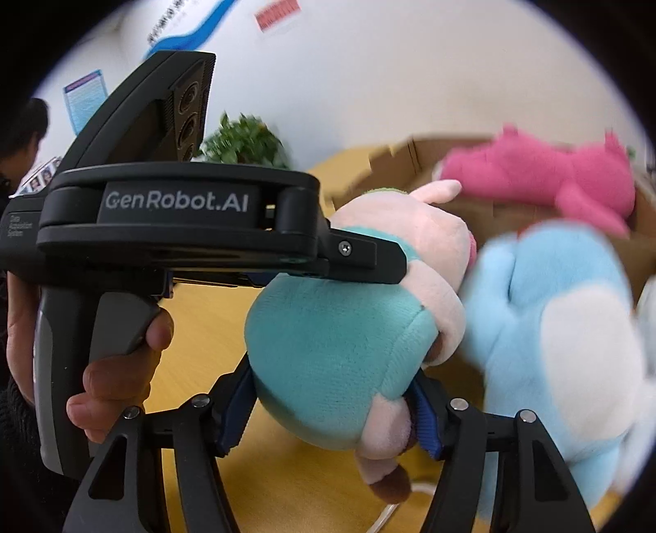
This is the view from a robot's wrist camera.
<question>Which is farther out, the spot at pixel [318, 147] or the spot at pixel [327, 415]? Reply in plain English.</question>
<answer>Depth comparison of the spot at pixel [318, 147] and the spot at pixel [327, 415]: the farther is the spot at pixel [318, 147].</answer>
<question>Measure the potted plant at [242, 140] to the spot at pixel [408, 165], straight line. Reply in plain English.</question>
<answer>A straight line from the potted plant at [242, 140] to the spot at pixel [408, 165] would be 831 mm long.</answer>
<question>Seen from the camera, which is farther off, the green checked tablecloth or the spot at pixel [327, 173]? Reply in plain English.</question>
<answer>This image doesn't seem to have a green checked tablecloth in it.</answer>
